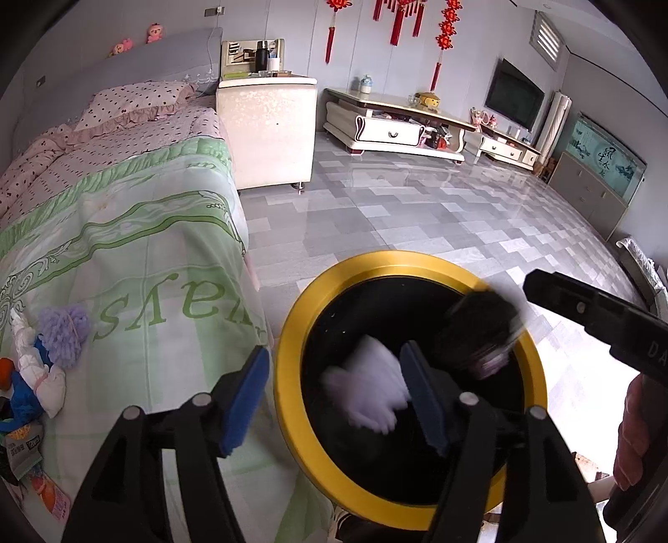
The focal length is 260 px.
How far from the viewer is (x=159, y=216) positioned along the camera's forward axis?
299mm

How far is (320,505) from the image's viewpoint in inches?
6.74

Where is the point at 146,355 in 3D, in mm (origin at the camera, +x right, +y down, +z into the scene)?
(-167, 63, 179)

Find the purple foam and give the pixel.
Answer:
(367, 393)

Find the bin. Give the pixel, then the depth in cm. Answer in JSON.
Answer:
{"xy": [287, 333], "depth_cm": 19.0}

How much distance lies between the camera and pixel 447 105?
2.248 metres

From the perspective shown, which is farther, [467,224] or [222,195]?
[467,224]

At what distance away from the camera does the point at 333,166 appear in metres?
1.574

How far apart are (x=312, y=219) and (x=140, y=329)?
100.3 cm

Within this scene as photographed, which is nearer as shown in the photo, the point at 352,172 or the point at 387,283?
the point at 387,283

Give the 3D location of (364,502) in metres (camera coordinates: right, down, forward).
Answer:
(0.019, 0.136, 0.117)

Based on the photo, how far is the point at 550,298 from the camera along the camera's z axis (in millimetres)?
99

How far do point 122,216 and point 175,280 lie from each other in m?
0.215

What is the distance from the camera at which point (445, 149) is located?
208.3 cm

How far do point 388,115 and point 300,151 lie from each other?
1.034 m

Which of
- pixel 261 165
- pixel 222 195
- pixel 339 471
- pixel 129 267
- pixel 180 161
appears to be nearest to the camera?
pixel 339 471

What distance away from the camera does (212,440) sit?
0.183 ft

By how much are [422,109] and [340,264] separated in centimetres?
213.7

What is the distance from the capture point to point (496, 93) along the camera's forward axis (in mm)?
2179

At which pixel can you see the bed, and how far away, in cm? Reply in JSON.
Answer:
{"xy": [145, 250], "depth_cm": 25.8}
